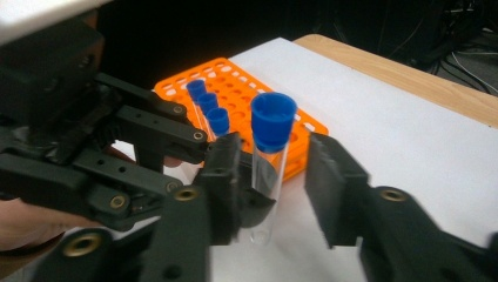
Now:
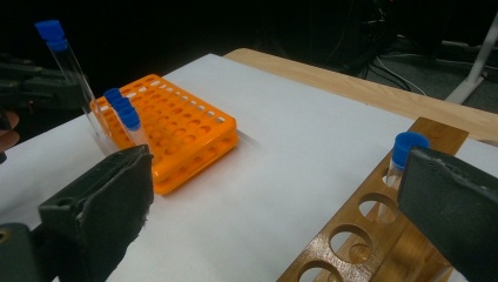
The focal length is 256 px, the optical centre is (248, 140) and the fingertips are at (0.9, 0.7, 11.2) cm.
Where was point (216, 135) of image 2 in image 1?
[306, 147]
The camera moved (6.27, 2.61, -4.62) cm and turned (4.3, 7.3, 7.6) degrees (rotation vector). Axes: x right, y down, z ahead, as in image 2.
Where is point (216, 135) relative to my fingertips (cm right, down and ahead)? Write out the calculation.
Same point in image 1: (306, 147)
Lens distortion: small
Corrected for the turn = (306, 147) rotated by (-4.3, -7.3, -7.6) degrees = (274, 160)
Parallax in x = 274 − 216 = 58 px
Pixels from centre = 274 − 248 = 26 px
Depth = (focal length × move right − pixels from centre × move ahead) ÷ parallax = (256 × 6.27 − 26 × (-4.62)) ÷ 58 = (1605.12 − (-120.12)) ÷ 58 = 1725.24 ÷ 58 = 29.7 cm
Right of the camera = (x − centre x) × depth ÷ focal length = (216 − 248) × 29.7 ÷ 256 = -3.7 cm
Down from the camera = (y − centre y) × depth ÷ focal length = (135 − 140) × 29.7 ÷ 256 = -0.6 cm
From the fingertips = (right, down, depth) − fingertips = (-3.7, -0.6, 29.7) − (0.9, 0.7, 11.2) = (-4.6, -1.3, 18.5) cm
Between the fingers? no
